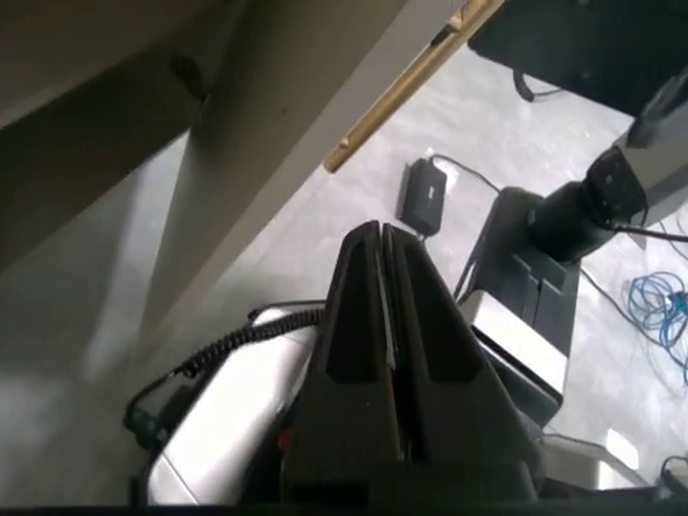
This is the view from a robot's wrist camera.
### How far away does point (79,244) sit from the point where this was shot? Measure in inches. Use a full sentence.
In this image, the depth of point (79,244) is roughly 26.8 inches.

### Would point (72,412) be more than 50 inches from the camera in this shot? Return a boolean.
False

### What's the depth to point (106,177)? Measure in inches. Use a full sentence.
The camera sees point (106,177) at a depth of 24.1 inches.

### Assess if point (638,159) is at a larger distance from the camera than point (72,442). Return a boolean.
False

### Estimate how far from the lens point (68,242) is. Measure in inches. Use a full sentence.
Along the camera's viewing axis, point (68,242) is 26.6 inches out.

